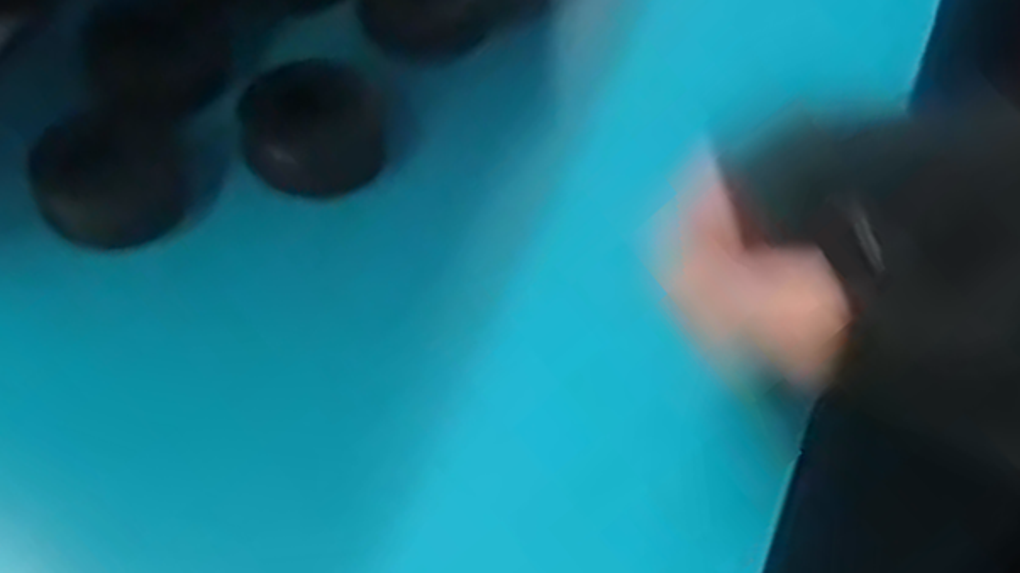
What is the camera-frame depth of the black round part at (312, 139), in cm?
36.1
